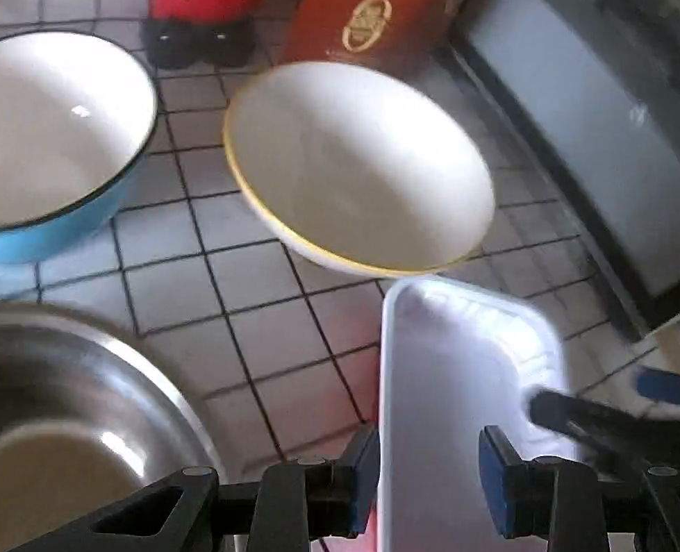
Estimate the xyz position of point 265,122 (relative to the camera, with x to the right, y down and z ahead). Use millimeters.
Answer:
(-44, -87, 282)

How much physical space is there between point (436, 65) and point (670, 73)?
0.806 feet

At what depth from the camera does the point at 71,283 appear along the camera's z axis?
252 mm

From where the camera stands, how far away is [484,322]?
0.306 metres

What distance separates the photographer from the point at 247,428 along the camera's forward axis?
9.51 inches

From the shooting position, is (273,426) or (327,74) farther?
(327,74)

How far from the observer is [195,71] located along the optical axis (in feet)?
1.208

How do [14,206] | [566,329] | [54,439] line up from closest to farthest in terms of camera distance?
1. [54,439]
2. [14,206]
3. [566,329]

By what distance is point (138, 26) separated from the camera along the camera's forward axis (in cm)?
36.7

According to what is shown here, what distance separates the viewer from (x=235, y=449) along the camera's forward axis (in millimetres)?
233

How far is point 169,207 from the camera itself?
29.8cm

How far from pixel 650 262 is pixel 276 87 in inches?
11.20

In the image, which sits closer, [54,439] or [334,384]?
[54,439]

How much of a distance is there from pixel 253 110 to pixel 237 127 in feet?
0.068

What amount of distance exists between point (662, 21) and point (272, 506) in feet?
1.261

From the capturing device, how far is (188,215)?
300 millimetres

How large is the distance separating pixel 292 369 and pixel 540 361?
0.149 metres

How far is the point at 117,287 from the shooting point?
0.261 metres

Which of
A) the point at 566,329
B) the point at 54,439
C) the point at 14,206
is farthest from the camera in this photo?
the point at 566,329

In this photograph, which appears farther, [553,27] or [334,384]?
[553,27]

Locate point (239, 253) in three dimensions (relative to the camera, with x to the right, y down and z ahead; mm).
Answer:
(-59, -14, 297)

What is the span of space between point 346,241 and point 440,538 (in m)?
0.185

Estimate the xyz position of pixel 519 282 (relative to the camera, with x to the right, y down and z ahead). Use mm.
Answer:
(129, 4, 356)
